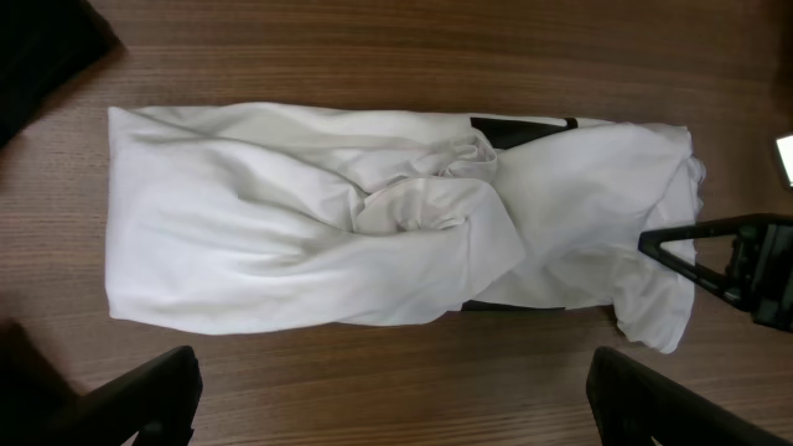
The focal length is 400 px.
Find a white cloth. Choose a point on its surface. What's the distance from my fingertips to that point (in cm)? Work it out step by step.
Where the fingertips would meet: at (393, 366), depth ≈ 9.5 cm
White cloth: at (304, 216), depth ≈ 24.4 cm
Ahead = object depth − fingertip depth = 24.4 − 9.5 = 14.9 cm
Right of the fingertips ≈ -5.6 cm
Down from the fingertips ≈ -3.9 cm
Straight-line distance = √(ahead² + right² + down²) = √(14.9² + (-5.6)² + (-3.9)²) = 16.4 cm
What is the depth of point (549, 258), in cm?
29.8
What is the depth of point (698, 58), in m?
0.328
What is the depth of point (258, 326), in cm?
24.5
